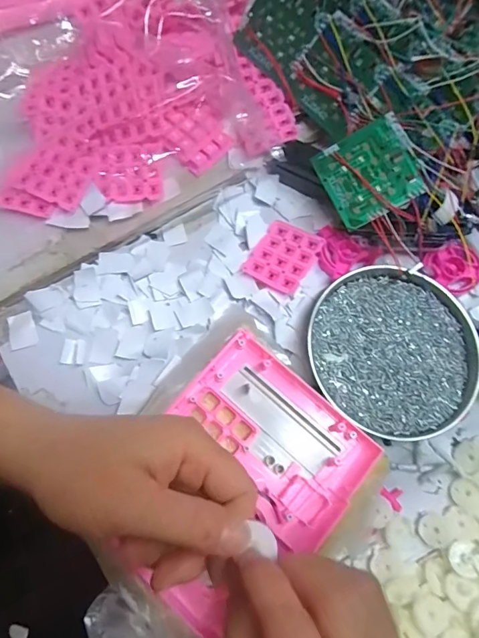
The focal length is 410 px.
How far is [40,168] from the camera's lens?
0.34 metres

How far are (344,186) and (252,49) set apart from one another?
0.17 meters

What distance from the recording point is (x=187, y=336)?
1.091ft

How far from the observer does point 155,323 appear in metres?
0.34

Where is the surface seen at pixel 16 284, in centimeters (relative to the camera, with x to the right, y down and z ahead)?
(-18.1, -2.8, 33.1)

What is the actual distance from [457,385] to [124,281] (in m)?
0.29

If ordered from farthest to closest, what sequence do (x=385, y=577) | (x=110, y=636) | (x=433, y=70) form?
(x=433, y=70), (x=385, y=577), (x=110, y=636)

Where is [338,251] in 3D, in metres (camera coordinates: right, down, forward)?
(0.087, -0.059, 0.357)

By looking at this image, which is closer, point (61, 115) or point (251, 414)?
point (251, 414)

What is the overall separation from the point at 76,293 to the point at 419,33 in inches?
14.28

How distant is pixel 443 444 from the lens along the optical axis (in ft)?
1.07

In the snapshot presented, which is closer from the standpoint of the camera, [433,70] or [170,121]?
[433,70]

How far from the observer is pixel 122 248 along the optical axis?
36.0cm

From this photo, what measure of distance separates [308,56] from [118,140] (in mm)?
186

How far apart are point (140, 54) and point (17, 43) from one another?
127mm

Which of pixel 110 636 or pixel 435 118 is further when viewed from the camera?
pixel 435 118

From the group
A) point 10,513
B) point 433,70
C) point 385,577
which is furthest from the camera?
point 10,513

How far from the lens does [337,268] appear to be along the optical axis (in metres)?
0.35

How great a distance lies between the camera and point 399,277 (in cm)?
34.8

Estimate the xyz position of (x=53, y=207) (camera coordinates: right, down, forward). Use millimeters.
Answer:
(-158, -95, 348)

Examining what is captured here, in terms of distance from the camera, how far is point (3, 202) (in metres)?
0.35

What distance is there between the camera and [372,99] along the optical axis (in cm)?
35.0

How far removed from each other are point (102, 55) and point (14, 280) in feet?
0.68
